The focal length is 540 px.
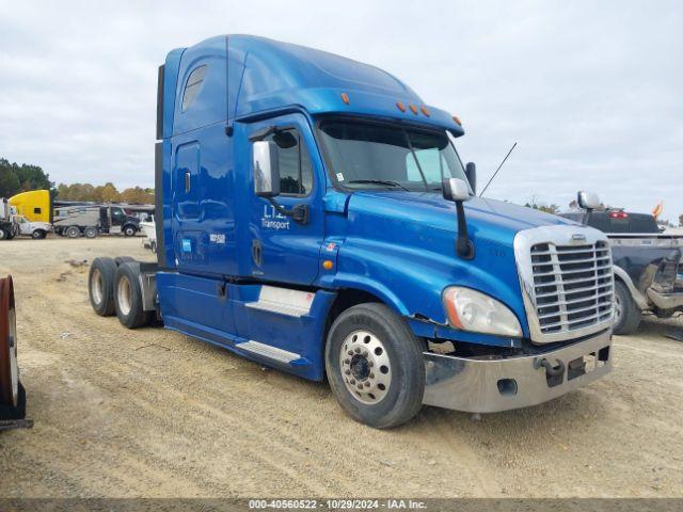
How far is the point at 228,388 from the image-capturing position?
209 inches

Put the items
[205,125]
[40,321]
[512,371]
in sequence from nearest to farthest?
[512,371]
[205,125]
[40,321]

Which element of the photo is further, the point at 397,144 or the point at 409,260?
the point at 397,144

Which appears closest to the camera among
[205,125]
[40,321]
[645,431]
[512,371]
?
[512,371]

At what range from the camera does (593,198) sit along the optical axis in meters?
5.31

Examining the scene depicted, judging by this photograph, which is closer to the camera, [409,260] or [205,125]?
[409,260]

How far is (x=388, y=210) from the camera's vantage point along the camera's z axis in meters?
4.30

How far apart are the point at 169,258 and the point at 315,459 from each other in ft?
12.6

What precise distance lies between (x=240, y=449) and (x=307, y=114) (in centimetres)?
286

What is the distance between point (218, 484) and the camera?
11.5ft

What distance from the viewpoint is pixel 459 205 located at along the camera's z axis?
3863 mm

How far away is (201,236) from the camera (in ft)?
20.0

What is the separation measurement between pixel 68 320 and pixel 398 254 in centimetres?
653

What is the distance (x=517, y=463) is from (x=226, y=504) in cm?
206

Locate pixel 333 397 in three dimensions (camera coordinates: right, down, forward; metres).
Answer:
(-0.08, 1.34, 5.07)

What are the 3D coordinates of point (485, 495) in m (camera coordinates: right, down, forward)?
(0.92, 1.53, 3.44)

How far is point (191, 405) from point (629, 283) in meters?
6.45

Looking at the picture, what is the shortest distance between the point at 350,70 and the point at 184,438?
386 cm

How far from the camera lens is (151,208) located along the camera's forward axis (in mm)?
50812

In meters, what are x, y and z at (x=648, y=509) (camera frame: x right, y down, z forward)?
(1.88, 1.56, 3.30)

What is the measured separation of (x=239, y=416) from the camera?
181 inches

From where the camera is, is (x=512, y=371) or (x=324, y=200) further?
(x=324, y=200)

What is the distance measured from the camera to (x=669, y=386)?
221 inches
